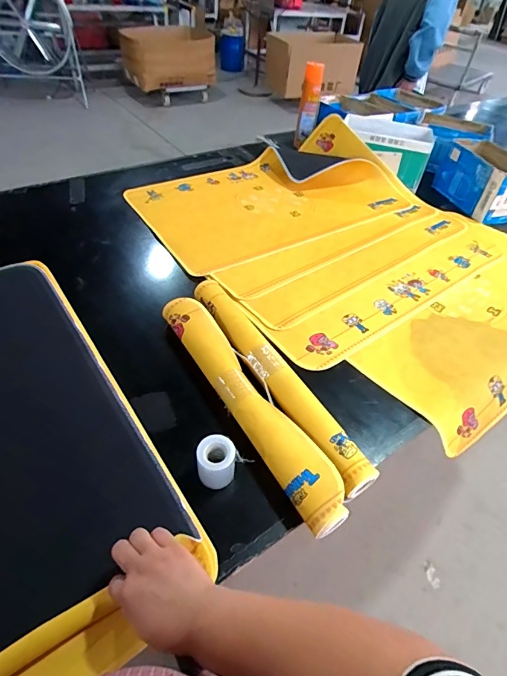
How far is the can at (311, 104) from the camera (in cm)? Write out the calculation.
Endpoints: (312, 61), (299, 147)
Actual span ≈ 31.7 cm
Apparent span = √((312 − 299)² + (147 − 61)²) = 87 px
Focal length ≈ 390 px
Depth = focal length × actual span ÷ apparent span = 390 × 31.7 ÷ 87 = 142.1 cm
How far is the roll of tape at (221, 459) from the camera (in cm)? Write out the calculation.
Endpoints: (198, 477), (234, 444)
Actual span ≈ 7.2 cm
Apparent span = √((234 − 198)² + (477 − 444)²) = 49 px
Depth = focal length × actual span ÷ apparent span = 390 × 7.2 ÷ 49 = 57.3 cm
